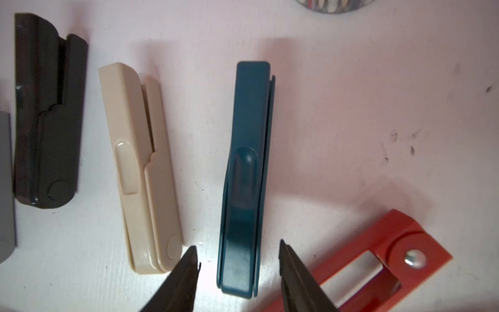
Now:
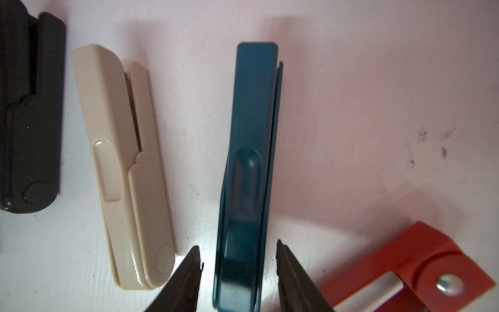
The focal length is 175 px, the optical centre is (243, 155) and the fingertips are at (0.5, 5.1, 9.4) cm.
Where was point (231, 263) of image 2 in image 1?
[233, 245]
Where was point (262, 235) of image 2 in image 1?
[259, 221]
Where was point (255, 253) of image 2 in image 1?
[253, 237]
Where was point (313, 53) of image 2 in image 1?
[300, 68]
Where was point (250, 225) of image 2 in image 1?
[248, 212]
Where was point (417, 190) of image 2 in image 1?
[391, 183]
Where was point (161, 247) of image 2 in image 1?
[170, 237]
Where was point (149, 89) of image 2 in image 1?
[160, 98]
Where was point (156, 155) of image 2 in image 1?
[167, 156]
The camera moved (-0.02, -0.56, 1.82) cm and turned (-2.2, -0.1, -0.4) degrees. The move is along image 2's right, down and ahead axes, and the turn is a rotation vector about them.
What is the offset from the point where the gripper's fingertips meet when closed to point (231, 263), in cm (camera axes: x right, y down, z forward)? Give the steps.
Same point in image 1: (233, 245)
Lens distortion: small
With the camera's turn undone = (233, 245) rotated by (2.2, 0.1, 0.4) degrees = (233, 237)
Parallax in y = 237 - 263 = -26 px
Pixels from centre = 237 - 155 = 82 px
Depth = (focal length × move down - pixels from centre × move ahead) / parallax = (175 × (-0.56) - 82 × 1.82) / (-26) = (-98 - 149.24) / (-26) = -247.24 / (-26) = 9.5 cm
Right of the camera ≈ -0.6 cm
Down from the camera ≈ 5.4 cm
From the fingertips = (right, down, depth) - fingertips = (-0.6, 5.4, 9.5) - (0.5, 5.1, 9.4) = (-1.1, 0.3, 0.1) cm
Would the fingertips close on that exact spot? yes
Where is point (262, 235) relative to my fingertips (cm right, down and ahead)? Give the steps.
Same point in image 1: (259, 221)
Lens distortion: small
With the camera's turn undone = (259, 221) rotated by (2.2, 0.1, 0.4) degrees = (259, 214)
Parallax in y = 214 - 235 = -21 px
Pixels from centre = 214 - 155 = 59 px
Depth = (focal length × move down - pixels from centre × move ahead) / parallax = (175 × (-0.56) - 59 × 1.82) / (-21) = (-98 - 107.38) / (-21) = -205.38 / (-21) = 9.8 cm
Right of the camera ≈ 1.1 cm
Down from the camera ≈ 4.1 cm
From the fingertips = (right, down, depth) - fingertips = (1.1, 4.1, 9.8) - (0.5, 5.1, 9.4) = (0.6, -1.0, 0.4) cm
Would the fingertips close on that exact spot? maybe
